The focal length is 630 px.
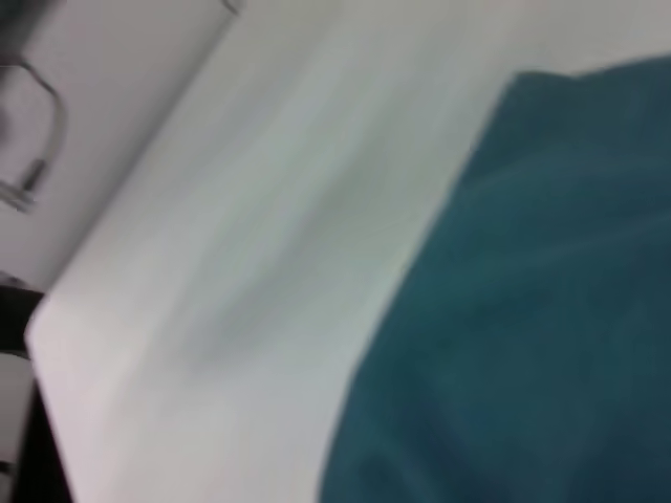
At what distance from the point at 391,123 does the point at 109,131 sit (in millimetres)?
429

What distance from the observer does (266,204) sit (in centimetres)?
46.8

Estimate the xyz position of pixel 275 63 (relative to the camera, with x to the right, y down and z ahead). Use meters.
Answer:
(-0.061, -0.174, 0.583)

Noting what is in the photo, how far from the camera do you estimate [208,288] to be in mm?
469

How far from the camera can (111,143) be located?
0.723m

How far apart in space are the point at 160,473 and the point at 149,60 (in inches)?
19.08

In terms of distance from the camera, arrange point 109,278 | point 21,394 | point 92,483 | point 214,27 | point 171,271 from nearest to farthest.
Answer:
1. point 92,483
2. point 171,271
3. point 109,278
4. point 214,27
5. point 21,394

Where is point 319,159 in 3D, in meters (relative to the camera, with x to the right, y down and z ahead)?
(-0.016, -0.066, 0.448)

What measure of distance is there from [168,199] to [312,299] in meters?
0.281

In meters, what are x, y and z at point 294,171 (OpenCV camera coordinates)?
(-0.035, -0.060, 0.465)

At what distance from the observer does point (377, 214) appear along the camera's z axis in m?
0.371

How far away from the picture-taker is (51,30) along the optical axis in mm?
658

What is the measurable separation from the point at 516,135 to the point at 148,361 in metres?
0.315

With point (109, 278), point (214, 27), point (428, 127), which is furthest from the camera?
point (214, 27)

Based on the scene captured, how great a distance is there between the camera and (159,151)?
2.247 feet

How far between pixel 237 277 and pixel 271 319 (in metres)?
0.064

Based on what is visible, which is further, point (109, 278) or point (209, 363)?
point (109, 278)

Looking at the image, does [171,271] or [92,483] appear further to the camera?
[171,271]

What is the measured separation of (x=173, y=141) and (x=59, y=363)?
24.6cm

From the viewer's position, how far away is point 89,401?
51.1 cm

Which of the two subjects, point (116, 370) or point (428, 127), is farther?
point (116, 370)

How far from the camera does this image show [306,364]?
351mm

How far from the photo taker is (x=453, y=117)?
36.5 centimetres
